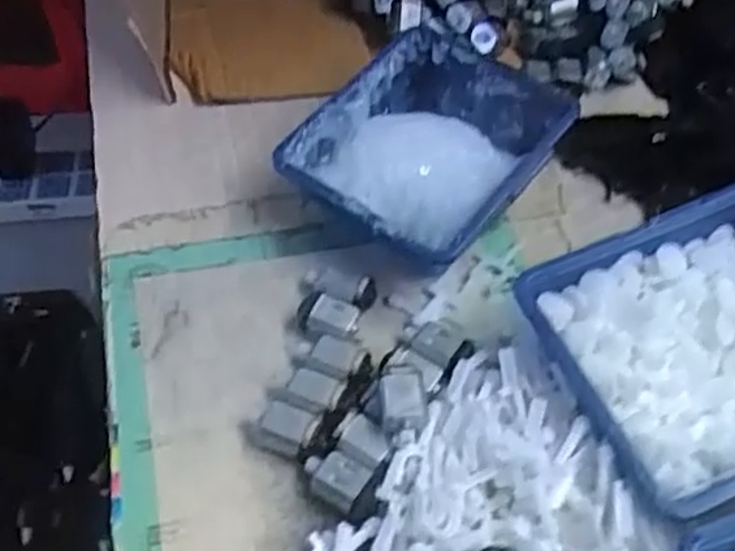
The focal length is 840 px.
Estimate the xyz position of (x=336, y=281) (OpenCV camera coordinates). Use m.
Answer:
(-0.015, 0.003, 0.402)

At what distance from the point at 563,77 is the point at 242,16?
219mm

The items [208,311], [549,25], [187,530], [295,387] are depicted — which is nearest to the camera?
[187,530]

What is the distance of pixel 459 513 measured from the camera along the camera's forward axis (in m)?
0.322

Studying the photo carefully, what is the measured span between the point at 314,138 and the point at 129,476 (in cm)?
18.6

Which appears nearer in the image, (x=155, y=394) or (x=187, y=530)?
(x=187, y=530)

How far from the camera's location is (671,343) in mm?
357

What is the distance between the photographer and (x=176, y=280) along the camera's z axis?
41.7cm

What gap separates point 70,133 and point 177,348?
28.68 inches

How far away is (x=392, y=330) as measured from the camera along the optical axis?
15.66 inches

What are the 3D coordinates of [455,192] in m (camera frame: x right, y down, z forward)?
(0.045, -0.042, 0.420)

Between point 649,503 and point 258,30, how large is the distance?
40.1 cm

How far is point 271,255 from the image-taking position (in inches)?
17.07

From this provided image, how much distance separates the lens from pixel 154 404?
1.192 feet

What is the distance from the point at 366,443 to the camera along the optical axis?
0.348 m

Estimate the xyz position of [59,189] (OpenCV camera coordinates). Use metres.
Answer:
(-0.344, -0.097, 0.946)

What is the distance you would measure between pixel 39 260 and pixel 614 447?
800 millimetres

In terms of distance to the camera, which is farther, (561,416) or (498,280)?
(498,280)

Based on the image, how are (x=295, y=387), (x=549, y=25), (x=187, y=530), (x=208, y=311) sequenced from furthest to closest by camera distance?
(x=549, y=25)
(x=208, y=311)
(x=295, y=387)
(x=187, y=530)

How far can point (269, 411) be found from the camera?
1.176 ft

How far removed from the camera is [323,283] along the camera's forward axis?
39.7 cm

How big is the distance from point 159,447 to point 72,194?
65.7cm

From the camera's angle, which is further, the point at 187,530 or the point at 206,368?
the point at 206,368
